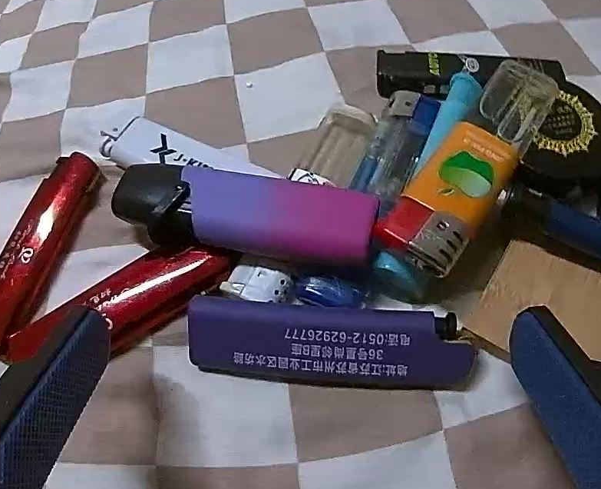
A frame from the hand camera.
For the surface at (47, 171) and the surface at (49, 28), whose distance to the camera is larger? The surface at (49, 28)
For the surface at (280, 129) and the surface at (536, 271), whose distance to the camera is larger? The surface at (280, 129)
For the surface at (517, 106) and the surface at (516, 432), whose distance to the camera is larger? The surface at (517, 106)
Now find how far the surface at (49, 28) is from the surface at (47, 171). (Unit: centimeters) No need to be exact. 12 centimetres
What's the distance between the surface at (516, 432) and the surface at (536, 271)? (Unit: centimeters) No need to be exact. 5 centimetres
Depth of the surface at (195, 35) from the viewer? (Unit: centimeters) No need to be exact. 21 centimetres
Report the point-to-point distance between the surface at (195, 35) and the surface at (280, 129). (Unit: centimeters) No need to be exact. 8 centimetres
